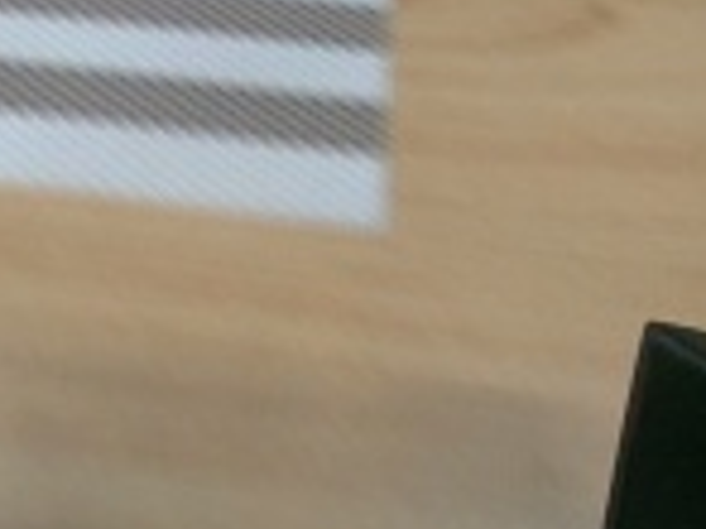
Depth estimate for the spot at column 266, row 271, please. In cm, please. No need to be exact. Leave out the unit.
14
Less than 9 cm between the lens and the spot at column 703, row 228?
no
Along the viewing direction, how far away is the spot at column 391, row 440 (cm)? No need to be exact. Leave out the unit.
13
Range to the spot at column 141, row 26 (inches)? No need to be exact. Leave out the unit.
7
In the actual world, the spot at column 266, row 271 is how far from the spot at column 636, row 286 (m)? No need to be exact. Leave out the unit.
0.05
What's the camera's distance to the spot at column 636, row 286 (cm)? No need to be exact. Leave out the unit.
15
